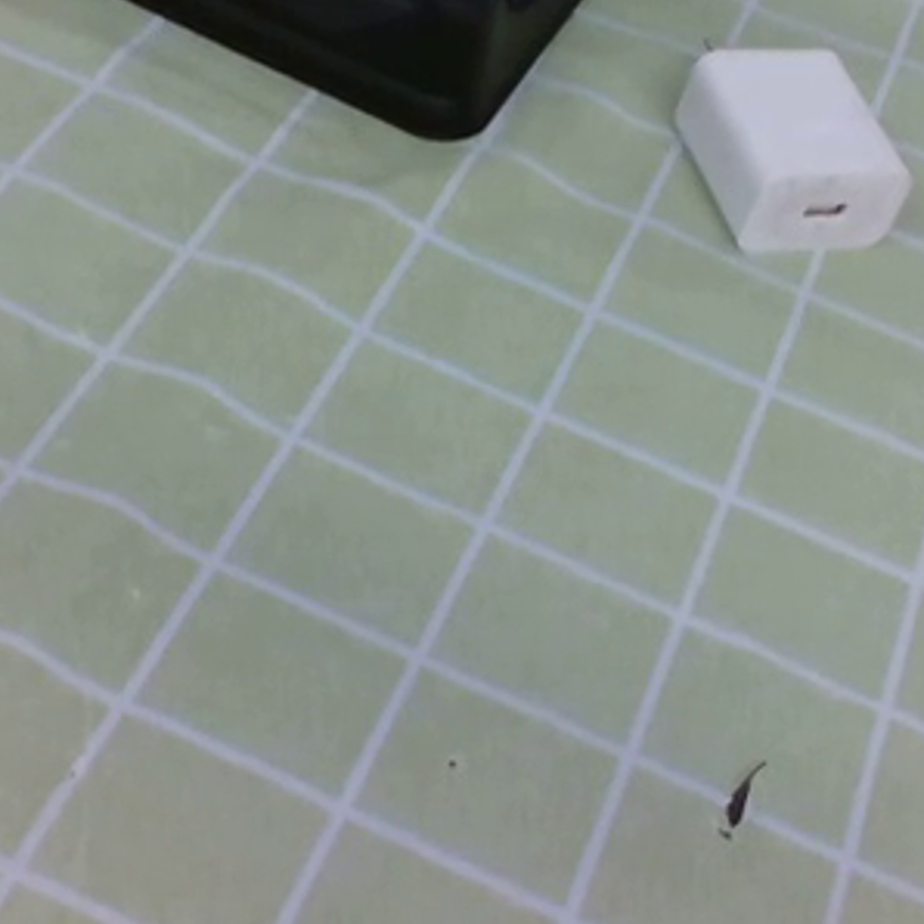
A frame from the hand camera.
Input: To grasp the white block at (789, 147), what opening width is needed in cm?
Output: 5
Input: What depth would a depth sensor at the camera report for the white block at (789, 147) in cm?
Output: 50
